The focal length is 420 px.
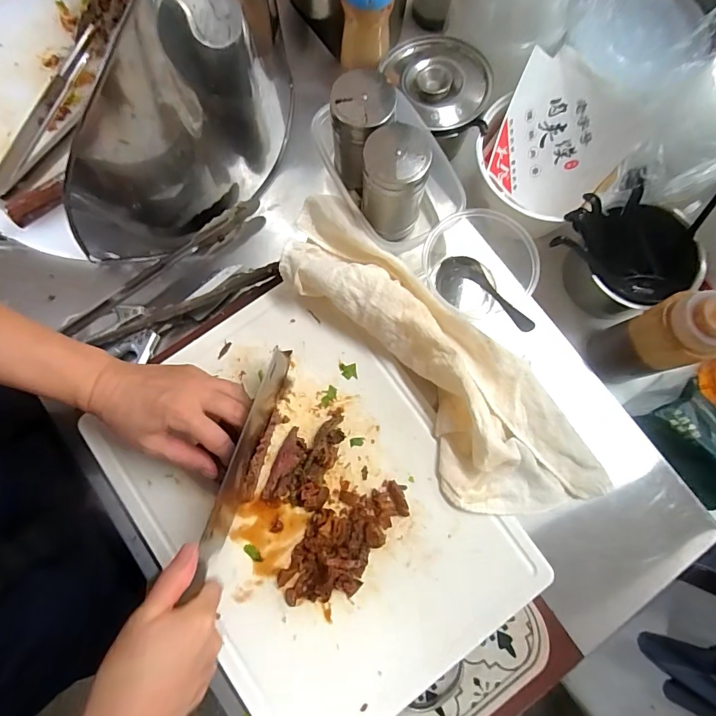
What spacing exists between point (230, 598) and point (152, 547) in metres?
0.092

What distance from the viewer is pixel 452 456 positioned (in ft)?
1.367

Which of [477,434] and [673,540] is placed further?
[673,540]

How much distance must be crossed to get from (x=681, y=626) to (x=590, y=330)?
84.9 centimetres

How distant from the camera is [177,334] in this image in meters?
0.482

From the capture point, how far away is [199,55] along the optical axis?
0.401m

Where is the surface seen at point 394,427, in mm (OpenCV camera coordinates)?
(37, 70, 431)

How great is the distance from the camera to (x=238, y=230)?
0.494 m

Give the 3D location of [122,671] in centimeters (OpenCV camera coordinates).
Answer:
(-15.6, 20.7, 28.0)

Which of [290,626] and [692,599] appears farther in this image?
[692,599]

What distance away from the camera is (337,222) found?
1.421 ft

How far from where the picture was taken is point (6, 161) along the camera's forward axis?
46.8 cm

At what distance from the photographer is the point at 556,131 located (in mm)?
511

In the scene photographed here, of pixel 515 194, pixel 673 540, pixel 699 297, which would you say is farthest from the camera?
pixel 515 194

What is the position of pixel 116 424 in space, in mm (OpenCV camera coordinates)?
(-198, 55, 347)

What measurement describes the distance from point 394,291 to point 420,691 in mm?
369

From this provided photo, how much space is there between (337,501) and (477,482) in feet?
0.451

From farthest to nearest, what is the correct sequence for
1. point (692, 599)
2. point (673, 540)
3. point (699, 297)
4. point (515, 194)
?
point (692, 599)
point (515, 194)
point (673, 540)
point (699, 297)

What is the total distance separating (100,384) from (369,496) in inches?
10.24

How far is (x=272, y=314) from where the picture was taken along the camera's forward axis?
1.470ft

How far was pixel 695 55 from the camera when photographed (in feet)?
1.504

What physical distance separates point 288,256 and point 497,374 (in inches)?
9.41

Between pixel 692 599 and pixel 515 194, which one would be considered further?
pixel 692 599
